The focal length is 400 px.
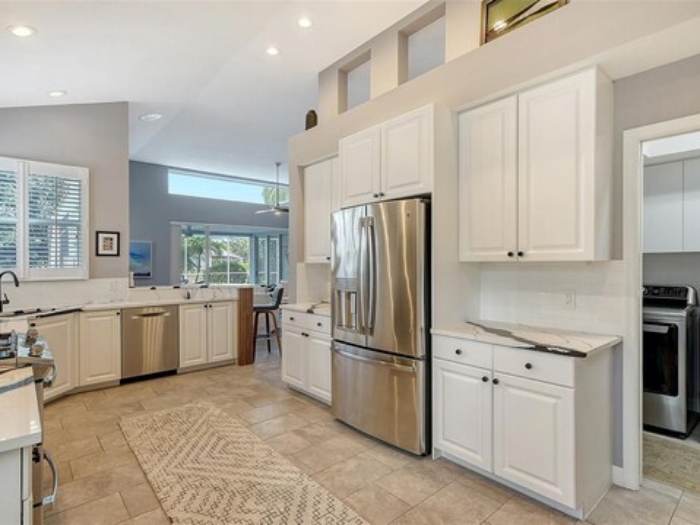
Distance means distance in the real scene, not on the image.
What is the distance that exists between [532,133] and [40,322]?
4.23 metres

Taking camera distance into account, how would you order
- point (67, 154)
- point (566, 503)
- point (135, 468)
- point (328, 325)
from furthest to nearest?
point (67, 154) → point (328, 325) → point (135, 468) → point (566, 503)

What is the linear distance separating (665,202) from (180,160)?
7.32 m

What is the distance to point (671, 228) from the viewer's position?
3.71 metres

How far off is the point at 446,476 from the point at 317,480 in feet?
2.64

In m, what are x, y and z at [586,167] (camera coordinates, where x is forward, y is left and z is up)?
(2.31, -1.31, 0.53)

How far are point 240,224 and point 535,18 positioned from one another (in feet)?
25.2

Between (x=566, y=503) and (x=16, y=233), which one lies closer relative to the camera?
(x=566, y=503)

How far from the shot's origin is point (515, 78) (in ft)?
8.34

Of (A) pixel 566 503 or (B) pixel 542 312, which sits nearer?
(A) pixel 566 503

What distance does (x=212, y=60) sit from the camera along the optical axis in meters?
3.71

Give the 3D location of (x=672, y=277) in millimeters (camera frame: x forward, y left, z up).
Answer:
(3889, -2962, -135)

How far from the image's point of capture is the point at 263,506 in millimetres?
2196

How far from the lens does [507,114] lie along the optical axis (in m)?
2.65

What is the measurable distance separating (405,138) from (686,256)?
2.89m

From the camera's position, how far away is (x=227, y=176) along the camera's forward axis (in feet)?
29.5

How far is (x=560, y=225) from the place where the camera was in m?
2.43

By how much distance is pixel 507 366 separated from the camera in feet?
7.69

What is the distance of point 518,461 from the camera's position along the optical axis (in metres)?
2.31

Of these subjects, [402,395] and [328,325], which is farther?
[328,325]

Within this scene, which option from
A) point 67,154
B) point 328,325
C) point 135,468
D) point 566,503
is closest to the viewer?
point 566,503

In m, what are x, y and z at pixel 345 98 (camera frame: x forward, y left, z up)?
(4.05, 0.05, 1.64)

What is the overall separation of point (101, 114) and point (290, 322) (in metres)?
3.25
